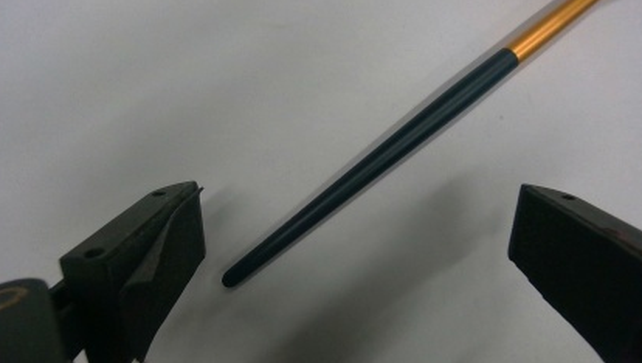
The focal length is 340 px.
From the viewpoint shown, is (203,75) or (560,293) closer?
(560,293)

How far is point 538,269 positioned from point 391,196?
0.043m

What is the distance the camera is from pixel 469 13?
106 millimetres

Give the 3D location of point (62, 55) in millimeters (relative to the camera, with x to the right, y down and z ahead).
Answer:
(-76, -37, 99)

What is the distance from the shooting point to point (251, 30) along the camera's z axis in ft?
0.335

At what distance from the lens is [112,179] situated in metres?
0.100

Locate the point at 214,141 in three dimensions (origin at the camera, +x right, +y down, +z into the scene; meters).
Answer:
(-0.032, -0.012, 0.102)

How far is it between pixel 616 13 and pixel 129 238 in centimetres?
15.5

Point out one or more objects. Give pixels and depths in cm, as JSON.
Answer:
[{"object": "handle", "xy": [368, 169], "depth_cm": 10.2}]

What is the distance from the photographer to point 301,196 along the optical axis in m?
0.104

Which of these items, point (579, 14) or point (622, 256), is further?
point (579, 14)

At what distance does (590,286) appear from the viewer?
67 millimetres

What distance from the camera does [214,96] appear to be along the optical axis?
10.2cm

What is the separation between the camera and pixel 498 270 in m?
0.109

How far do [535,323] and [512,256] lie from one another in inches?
1.56

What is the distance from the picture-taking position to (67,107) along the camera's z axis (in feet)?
0.325

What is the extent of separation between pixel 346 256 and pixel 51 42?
10.8cm
